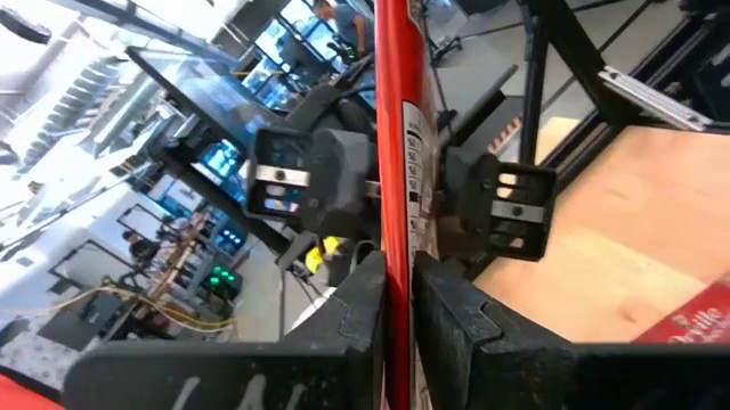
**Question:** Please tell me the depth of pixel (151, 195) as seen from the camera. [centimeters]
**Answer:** 492.4 centimeters

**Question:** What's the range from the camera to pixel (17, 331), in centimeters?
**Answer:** 368.3 centimeters

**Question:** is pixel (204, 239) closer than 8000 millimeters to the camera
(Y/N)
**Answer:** Y

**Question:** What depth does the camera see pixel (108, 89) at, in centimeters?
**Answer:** 409.1 centimeters

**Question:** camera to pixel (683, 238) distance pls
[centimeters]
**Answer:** 40.8 centimeters

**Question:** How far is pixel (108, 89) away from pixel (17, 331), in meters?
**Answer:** 2.685 meters

